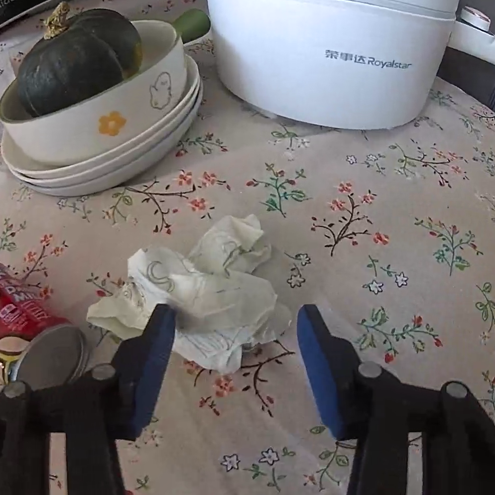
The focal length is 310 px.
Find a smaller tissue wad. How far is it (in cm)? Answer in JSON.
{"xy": [227, 307], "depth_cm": 11.9}
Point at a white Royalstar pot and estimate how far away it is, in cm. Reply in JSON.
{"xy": [336, 22], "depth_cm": 14.9}
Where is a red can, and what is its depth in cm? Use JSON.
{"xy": [31, 346], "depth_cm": 10.4}
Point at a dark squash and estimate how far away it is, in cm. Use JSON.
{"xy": [90, 51], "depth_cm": 15.3}
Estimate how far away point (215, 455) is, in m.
0.12
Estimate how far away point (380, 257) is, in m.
0.17
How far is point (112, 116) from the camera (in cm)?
16.1
